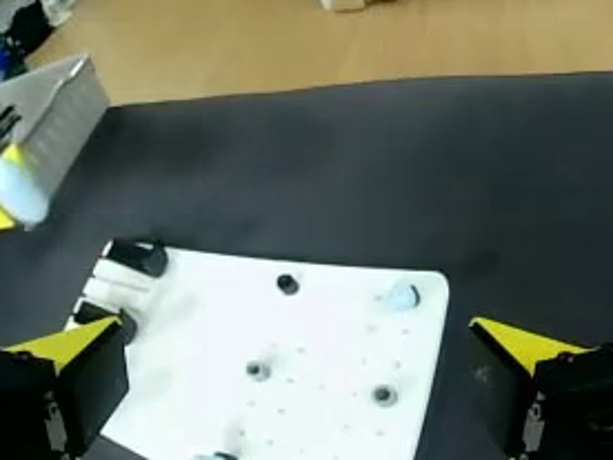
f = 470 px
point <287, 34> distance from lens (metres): 1.962
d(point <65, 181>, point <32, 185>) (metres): 0.294
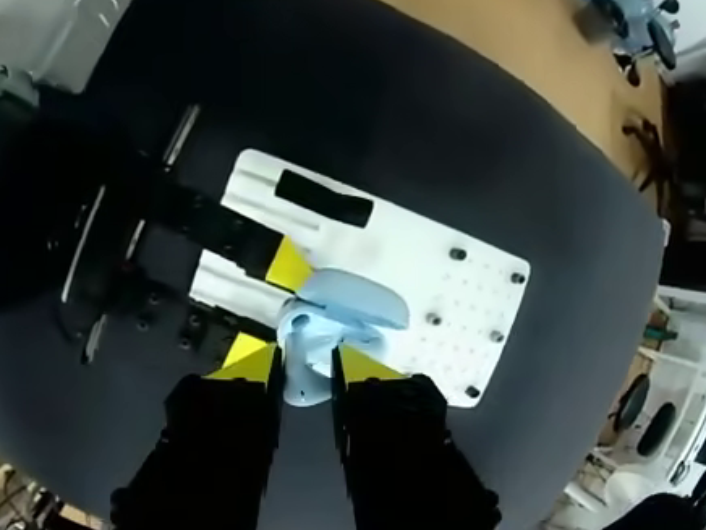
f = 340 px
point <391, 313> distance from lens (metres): 0.136
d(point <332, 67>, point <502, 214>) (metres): 0.210
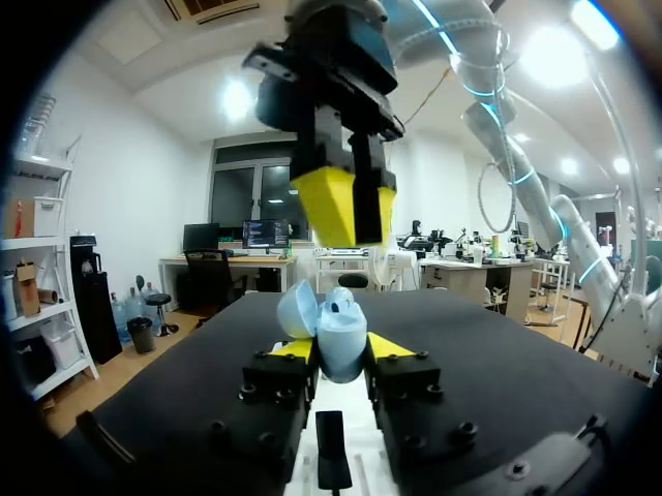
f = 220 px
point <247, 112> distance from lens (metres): 2.024
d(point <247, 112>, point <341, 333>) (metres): 2.809
